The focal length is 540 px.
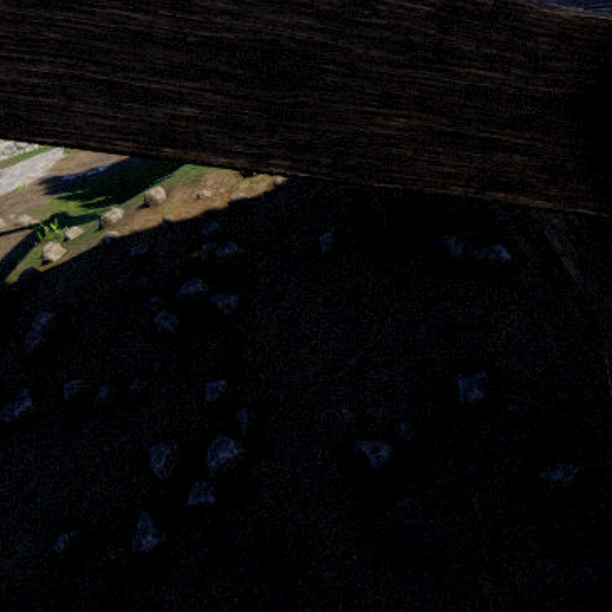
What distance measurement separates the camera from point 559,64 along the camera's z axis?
53.9 inches

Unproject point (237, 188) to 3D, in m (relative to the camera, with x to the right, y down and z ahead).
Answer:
(-0.84, -1.40, 6.17)

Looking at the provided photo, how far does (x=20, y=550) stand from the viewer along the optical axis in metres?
3.92

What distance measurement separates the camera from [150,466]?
4071 mm

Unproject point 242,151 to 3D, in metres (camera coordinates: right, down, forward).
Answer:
(-0.17, -0.40, 1.32)

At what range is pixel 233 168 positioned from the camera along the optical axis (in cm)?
134

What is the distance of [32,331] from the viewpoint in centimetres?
542

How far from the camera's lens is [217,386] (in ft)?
14.5

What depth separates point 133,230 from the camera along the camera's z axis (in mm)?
6237

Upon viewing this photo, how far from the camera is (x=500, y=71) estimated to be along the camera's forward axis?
4.42 ft

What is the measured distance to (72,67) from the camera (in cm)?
115

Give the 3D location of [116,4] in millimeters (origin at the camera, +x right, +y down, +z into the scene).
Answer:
(-434, -688, 1106)
